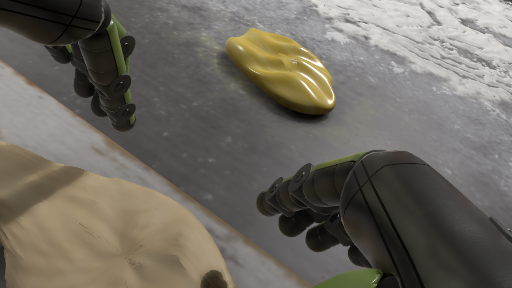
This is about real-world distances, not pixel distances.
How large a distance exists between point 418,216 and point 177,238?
0.508 ft

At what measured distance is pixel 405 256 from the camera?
94mm

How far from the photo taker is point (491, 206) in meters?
0.37

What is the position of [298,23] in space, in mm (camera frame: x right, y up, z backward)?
(55, 155, -544)

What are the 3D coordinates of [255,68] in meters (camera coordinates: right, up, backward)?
(-0.001, 0.075, -0.420)

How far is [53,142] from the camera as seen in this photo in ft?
0.96

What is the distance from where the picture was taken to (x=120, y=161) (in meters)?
0.29

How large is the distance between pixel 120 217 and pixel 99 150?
0.08 meters

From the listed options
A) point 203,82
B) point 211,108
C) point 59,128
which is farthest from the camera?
point 203,82

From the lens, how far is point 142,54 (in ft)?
1.38

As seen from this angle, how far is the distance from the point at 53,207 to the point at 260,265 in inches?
4.81

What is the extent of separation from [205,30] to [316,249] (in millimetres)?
330

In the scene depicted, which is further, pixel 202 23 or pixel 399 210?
pixel 202 23

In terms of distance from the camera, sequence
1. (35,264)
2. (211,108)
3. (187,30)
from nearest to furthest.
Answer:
(35,264), (211,108), (187,30)

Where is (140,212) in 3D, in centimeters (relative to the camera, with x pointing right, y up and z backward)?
(-6.4, -3.8, -23.6)

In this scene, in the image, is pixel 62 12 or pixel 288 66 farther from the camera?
pixel 288 66

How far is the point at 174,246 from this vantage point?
8.83 inches

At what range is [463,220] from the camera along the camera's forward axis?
9.7 cm

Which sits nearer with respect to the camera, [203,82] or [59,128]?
[59,128]

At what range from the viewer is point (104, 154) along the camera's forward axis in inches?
11.59

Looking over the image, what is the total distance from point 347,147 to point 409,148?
6.7 centimetres

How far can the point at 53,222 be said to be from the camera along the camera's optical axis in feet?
0.71

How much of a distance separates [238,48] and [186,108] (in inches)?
3.78
